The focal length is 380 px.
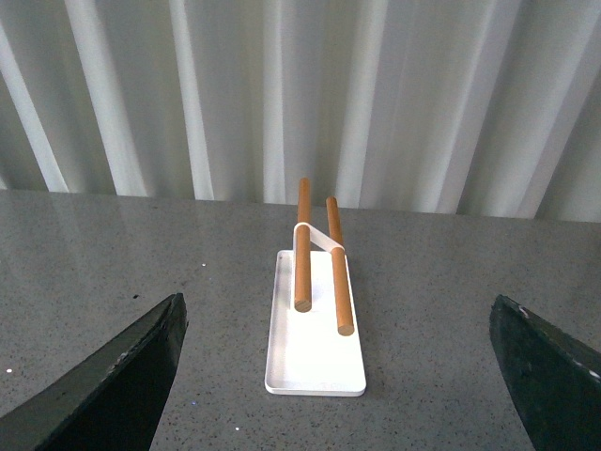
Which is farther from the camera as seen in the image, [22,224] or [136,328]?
[22,224]

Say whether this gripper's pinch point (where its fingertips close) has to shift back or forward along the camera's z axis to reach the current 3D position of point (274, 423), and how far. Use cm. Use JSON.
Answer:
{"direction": "forward", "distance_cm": 25.4}

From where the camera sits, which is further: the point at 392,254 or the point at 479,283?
the point at 392,254

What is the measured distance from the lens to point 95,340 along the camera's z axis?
1.420 ft

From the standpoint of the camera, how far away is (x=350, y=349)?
43.2 centimetres

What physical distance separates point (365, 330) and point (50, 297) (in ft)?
1.361

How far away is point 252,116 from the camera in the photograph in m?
0.683

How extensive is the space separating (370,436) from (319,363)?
0.092 metres

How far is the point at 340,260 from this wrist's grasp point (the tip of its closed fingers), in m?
0.302

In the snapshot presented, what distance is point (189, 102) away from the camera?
0.626 m

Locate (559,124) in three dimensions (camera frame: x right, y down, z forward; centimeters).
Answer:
(43.8, -18.1, 62.9)

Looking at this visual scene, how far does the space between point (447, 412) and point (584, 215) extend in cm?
61.5

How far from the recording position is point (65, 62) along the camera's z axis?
25.12 inches

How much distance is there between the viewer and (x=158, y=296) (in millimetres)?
502

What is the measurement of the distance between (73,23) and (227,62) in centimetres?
23.4

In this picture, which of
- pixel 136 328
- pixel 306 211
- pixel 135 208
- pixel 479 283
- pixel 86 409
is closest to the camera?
pixel 86 409

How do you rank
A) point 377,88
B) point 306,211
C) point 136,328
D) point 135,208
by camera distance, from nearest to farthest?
1. point 136,328
2. point 306,211
3. point 377,88
4. point 135,208

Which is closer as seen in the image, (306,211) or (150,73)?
(306,211)

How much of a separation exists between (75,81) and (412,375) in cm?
71.3

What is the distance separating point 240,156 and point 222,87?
5.43 inches

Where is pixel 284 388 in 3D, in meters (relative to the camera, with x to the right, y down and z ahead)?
(-0.017, 0.159, 0.380)

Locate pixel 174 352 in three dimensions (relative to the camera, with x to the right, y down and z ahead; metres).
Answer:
(-0.031, 0.030, 0.093)

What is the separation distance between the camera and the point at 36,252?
1.894 ft

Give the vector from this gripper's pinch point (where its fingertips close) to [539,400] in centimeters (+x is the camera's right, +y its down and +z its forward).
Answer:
(4.4, 1.6, -1.9)

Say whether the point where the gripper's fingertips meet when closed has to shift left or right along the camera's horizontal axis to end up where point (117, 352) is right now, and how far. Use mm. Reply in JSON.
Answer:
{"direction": "left", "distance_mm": 45}

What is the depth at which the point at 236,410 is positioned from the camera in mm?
365

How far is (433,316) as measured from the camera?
19.36 inches
